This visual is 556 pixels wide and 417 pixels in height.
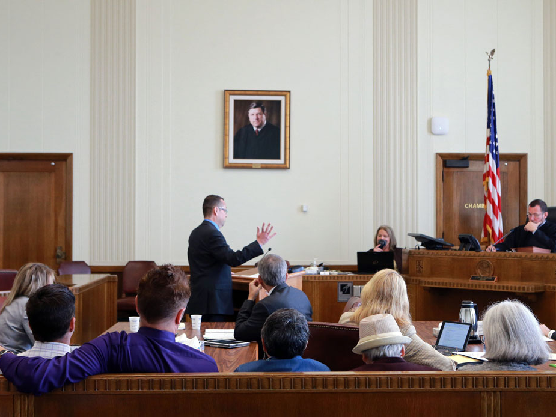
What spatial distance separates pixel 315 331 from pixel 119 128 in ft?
20.4

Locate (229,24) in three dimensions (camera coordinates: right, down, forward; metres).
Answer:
(-0.68, -2.62, 8.69)

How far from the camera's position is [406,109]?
28.5 ft

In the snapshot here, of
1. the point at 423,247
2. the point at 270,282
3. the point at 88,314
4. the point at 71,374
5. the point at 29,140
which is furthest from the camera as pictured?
the point at 29,140

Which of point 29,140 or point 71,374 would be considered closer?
point 71,374

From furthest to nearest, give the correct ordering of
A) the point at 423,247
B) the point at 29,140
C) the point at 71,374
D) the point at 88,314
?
the point at 29,140
the point at 423,247
the point at 88,314
the point at 71,374

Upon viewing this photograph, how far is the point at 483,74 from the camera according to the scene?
871cm

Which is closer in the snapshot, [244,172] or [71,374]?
[71,374]

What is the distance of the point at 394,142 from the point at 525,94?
6.59 ft

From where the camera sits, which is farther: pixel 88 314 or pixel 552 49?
pixel 552 49

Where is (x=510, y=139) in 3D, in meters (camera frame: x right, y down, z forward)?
(3.31, -0.99, 8.71)

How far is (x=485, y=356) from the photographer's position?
2.54 meters

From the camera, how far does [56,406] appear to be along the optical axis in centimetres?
187

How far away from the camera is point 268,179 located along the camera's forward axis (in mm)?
8664

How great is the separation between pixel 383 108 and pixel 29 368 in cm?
747

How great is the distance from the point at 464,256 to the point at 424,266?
0.44m

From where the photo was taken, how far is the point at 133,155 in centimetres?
857

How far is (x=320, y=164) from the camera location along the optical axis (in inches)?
342

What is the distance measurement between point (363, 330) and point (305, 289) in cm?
420

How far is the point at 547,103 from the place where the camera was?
28.6 ft

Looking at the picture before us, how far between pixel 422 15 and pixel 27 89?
5.69m

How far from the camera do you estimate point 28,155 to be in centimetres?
858

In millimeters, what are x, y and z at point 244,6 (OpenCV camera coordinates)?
(-470, -2871, 8702)
